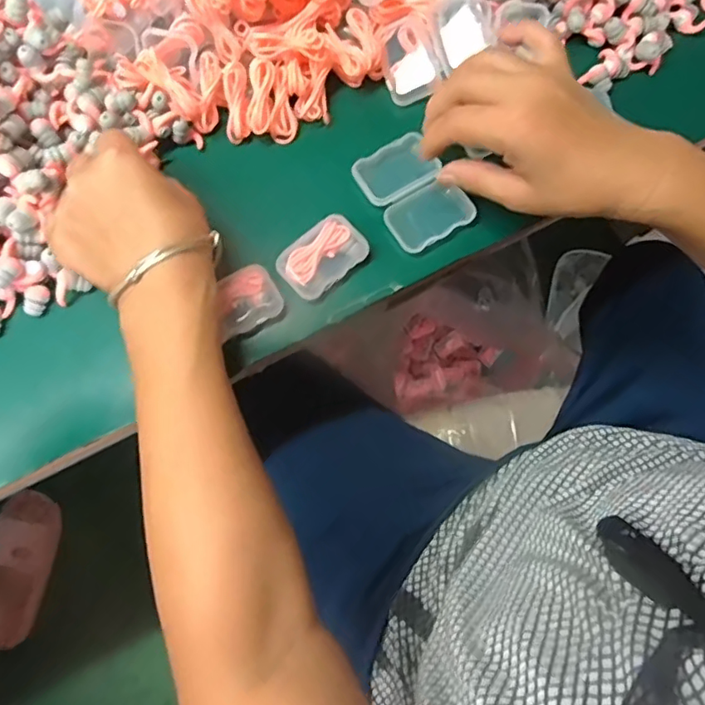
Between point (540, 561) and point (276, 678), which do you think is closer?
point (276, 678)

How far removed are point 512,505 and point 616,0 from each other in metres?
0.359

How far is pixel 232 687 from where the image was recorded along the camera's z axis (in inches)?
9.40

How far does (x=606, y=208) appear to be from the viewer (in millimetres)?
293

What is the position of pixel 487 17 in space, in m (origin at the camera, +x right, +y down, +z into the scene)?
(0.094, -0.232, 0.370)

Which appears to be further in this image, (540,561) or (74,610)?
(74,610)

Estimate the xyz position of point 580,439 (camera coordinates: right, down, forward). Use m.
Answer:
(0.173, 0.066, 0.420)

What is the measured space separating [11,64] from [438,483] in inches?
17.59

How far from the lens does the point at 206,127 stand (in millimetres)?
372

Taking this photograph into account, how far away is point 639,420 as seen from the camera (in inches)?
19.25

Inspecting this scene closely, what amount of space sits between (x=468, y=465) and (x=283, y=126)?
332 mm

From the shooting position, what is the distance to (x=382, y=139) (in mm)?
398

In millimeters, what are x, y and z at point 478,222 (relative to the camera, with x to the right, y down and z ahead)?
(84, -87, 361)

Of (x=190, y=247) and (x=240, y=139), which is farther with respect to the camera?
(x=240, y=139)

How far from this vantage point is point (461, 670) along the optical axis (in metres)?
0.273

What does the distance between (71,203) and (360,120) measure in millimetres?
209

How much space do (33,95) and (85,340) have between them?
0.166 metres

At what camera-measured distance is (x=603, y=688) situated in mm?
222

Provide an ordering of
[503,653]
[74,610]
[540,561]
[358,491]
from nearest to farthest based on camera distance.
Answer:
1. [503,653]
2. [540,561]
3. [358,491]
4. [74,610]

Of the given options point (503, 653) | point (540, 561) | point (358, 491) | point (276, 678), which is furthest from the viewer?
point (358, 491)

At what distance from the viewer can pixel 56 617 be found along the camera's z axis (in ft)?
2.916

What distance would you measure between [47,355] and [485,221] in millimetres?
289

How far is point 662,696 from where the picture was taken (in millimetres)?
206
